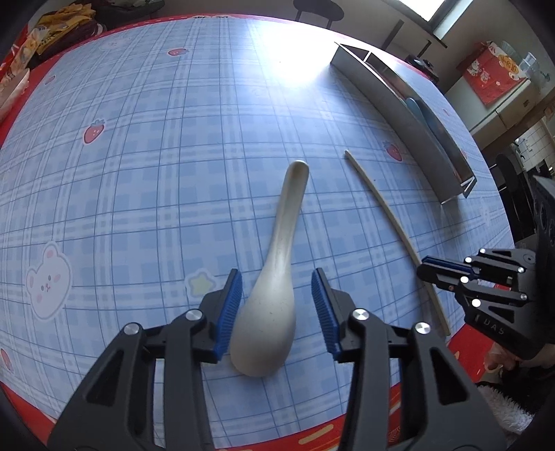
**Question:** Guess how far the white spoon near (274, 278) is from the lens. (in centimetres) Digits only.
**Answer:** 12.2

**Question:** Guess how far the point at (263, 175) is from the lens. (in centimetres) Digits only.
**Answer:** 16.1

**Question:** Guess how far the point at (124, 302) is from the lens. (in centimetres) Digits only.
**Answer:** 10.5

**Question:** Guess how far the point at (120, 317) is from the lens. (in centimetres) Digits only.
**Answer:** 10.0

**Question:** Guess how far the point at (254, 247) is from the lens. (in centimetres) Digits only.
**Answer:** 14.1

